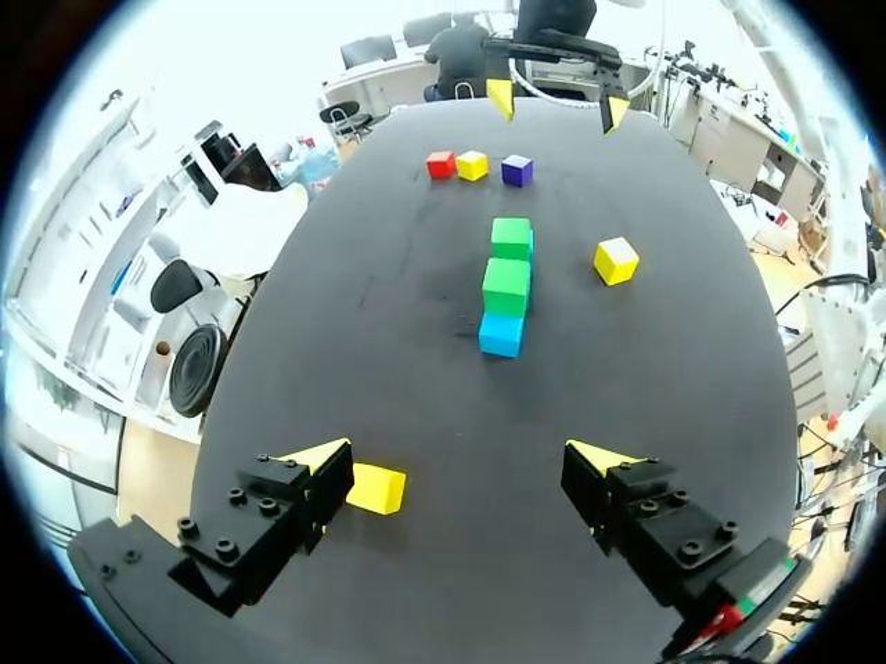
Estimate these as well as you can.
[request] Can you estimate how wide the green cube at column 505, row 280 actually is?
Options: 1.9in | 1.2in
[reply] 1.2in
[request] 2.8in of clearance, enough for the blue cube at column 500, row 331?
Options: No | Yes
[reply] Yes
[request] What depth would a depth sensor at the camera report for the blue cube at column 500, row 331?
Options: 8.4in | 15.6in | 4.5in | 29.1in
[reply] 8.4in
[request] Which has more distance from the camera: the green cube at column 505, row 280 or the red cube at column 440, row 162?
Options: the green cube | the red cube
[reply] the red cube
